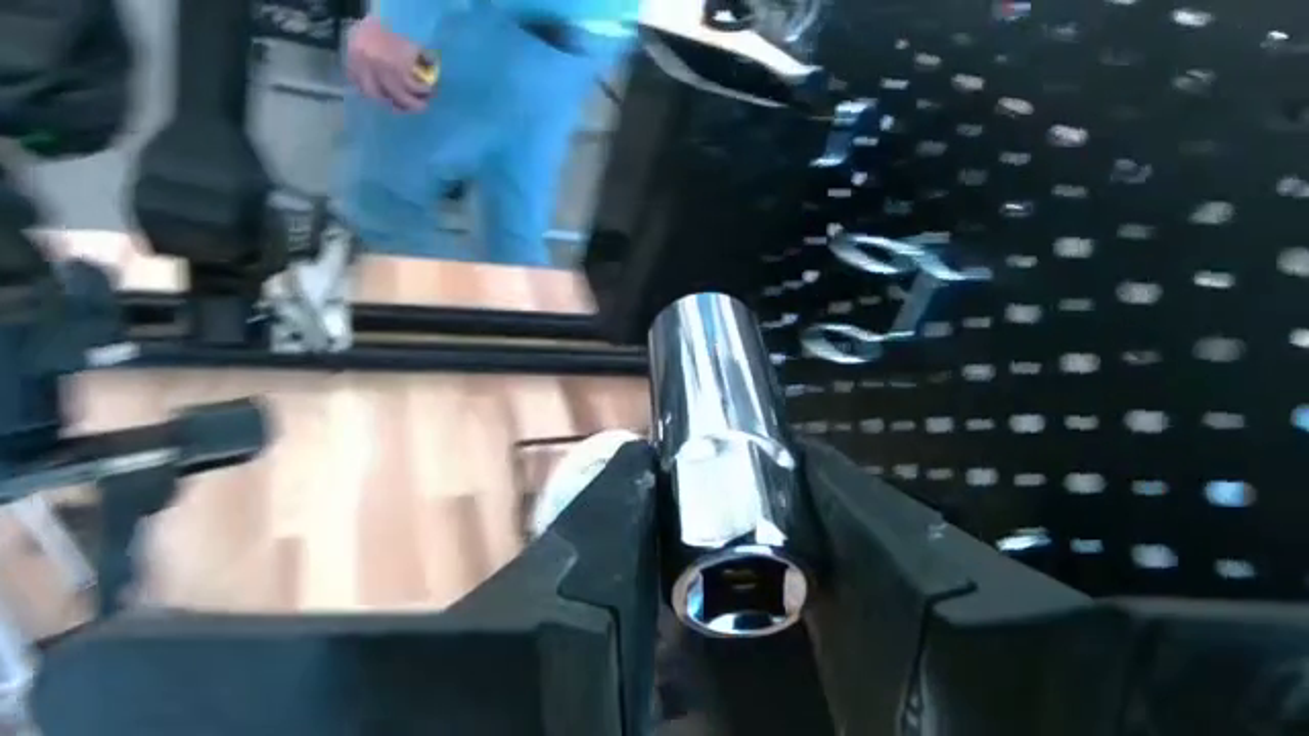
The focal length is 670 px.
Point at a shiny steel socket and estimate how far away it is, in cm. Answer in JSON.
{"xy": [720, 428], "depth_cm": 9.4}
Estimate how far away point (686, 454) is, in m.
0.093
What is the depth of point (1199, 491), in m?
0.162
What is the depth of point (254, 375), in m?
0.505
